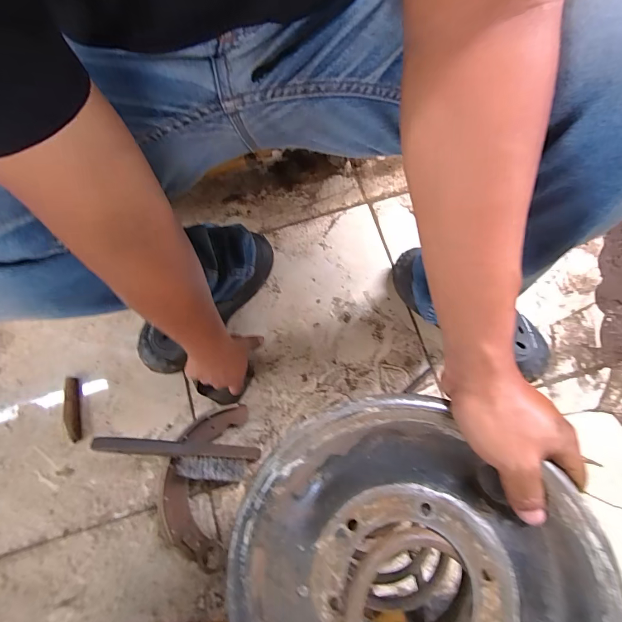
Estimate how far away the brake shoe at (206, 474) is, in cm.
54.2
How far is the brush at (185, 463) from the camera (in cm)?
52.3
